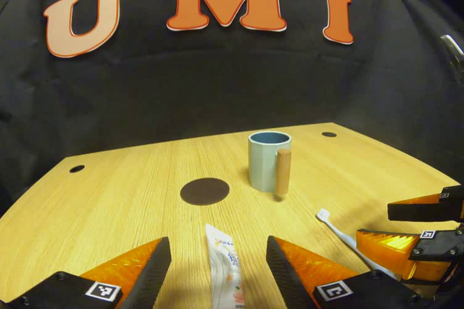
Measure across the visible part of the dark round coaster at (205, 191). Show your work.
Real span: about 8.5 cm
Edges: (180, 191), (229, 191)
Apparent span = 229 - 180 = 49 px
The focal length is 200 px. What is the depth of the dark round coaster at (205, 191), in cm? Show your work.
Distance from the camera = focal length * real span / apparent span = 200 * 8.5 / 49 = 34.7 cm
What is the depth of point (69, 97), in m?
0.465
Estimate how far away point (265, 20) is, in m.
0.459
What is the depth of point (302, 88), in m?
0.598
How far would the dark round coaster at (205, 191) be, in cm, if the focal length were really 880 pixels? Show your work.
Distance from the camera = focal length * real span / apparent span = 880 * 8.5 / 49 = 152.7 cm
